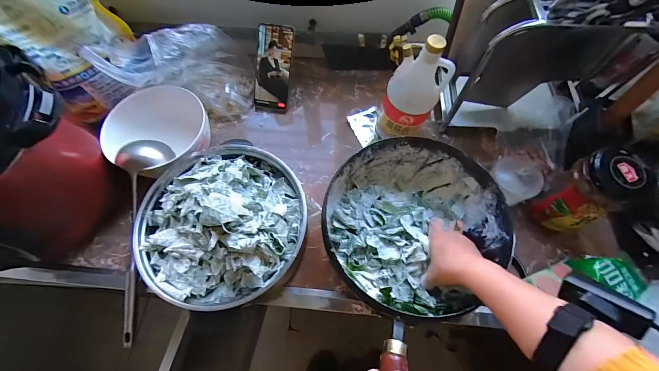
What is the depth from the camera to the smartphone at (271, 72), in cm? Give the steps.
Edge pixels: (277, 24), (269, 108)
Real size across the view ≈ 17.5 cm
Apparent size = √((277 − 269)² + (108 − 24)²) = 84 px
Focal length ≈ 290 px
Depth = focal length × real size ÷ apparent size = 290 × 17.5 ÷ 84 = 60.4 cm
